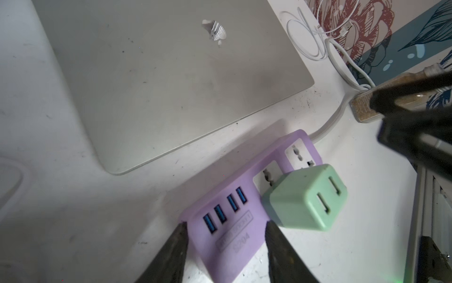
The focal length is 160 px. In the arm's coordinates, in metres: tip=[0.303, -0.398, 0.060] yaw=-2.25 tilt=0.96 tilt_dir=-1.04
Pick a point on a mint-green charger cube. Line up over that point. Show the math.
Mint-green charger cube: at (305, 203)
Going straight down, the gripper lands at: (215, 226)
Gap right in the image ≈ 0.041 m
Gap up in the image ≈ 0.013 m
Image right, in the arm's axes = (cos(yaw), sin(yaw)) = (cos(-2.25), sin(-2.25)) = (-0.628, -0.778)
Image up, in the arm's axes = (-sin(yaw), cos(yaw)) = (0.778, -0.628)
Move = gap right · image right + gap up · image up = 0.041 · (-0.628, -0.778) + 0.013 · (0.778, -0.628) = (-0.016, -0.040) m
Target = tip + move = (0.303, -0.398) + (-0.016, -0.040) = (0.287, -0.438) m
Length of the move = √((-0.016)² + (-0.040)²) = 0.043 m
Lined up to begin with (within 0.02 m)? 0.043 ≥ 0.02, so no
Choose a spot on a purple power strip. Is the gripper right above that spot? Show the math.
Purple power strip: at (235, 233)
Going straight down, the gripper lands at: (215, 226)
Gap right in the image ≈ 0.016 m
Gap up in the image ≈ -0.004 m
Image right, in the arm's axes = (cos(yaw), sin(yaw)) = (cos(-2.25), sin(-2.25)) = (-0.628, -0.778)
Image up, in the arm's axes = (-sin(yaw), cos(yaw)) = (0.778, -0.628)
Move = gap right · image right + gap up · image up = 0.016 · (-0.628, -0.778) + (-0.004) · (0.778, -0.628) = (-0.013, -0.010) m
Target = tip + move = (0.303, -0.398) + (-0.013, -0.010) = (0.290, -0.408) m
Length of the move = √((-0.013)² + (-0.010)²) = 0.016 m
Lined up (within 0.02 m)? 0.016 < 0.02, so yes
